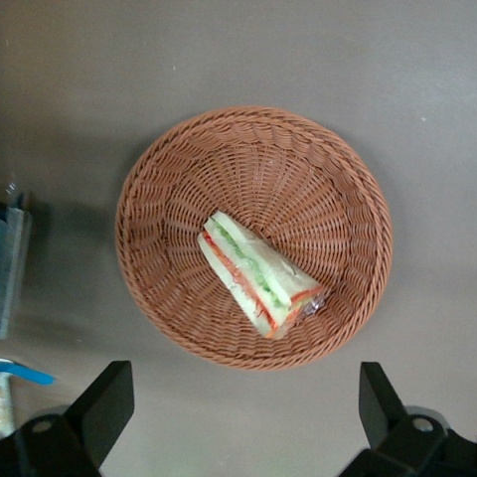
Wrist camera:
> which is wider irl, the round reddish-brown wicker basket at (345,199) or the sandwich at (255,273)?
The round reddish-brown wicker basket
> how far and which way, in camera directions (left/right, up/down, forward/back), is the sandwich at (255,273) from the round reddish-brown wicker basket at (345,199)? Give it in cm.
Left: 9.5 cm, down: 7.8 cm, back: 4.9 cm
